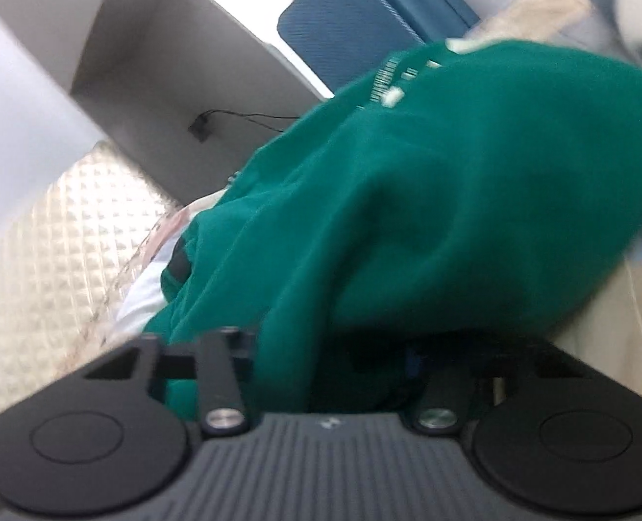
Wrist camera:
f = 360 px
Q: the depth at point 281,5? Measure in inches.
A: 57.6
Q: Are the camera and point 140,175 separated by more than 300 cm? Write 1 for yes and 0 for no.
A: 0
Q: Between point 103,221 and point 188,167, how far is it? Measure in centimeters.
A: 45.7
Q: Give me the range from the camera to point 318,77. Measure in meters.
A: 1.234
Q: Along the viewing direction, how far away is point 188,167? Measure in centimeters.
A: 133.4
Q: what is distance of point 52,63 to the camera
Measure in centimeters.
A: 97.3
